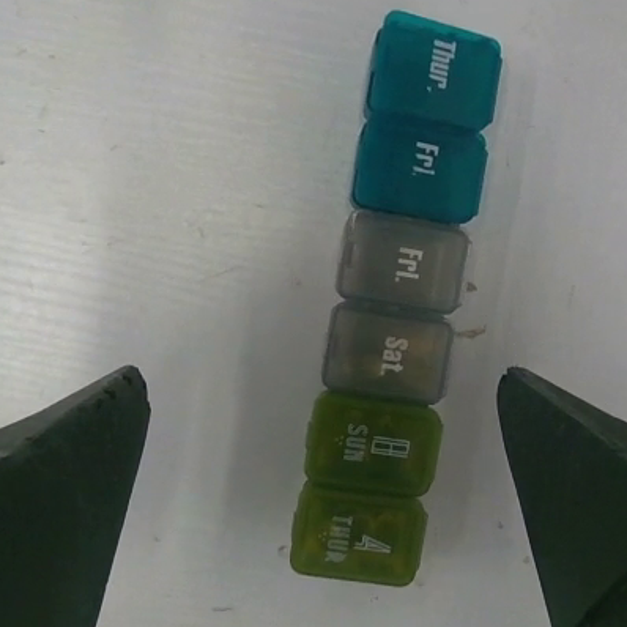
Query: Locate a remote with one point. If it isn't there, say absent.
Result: absent
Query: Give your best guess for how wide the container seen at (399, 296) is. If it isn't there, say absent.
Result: Roughly 28 millimetres
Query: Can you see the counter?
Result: Yes
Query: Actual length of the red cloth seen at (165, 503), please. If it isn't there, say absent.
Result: absent
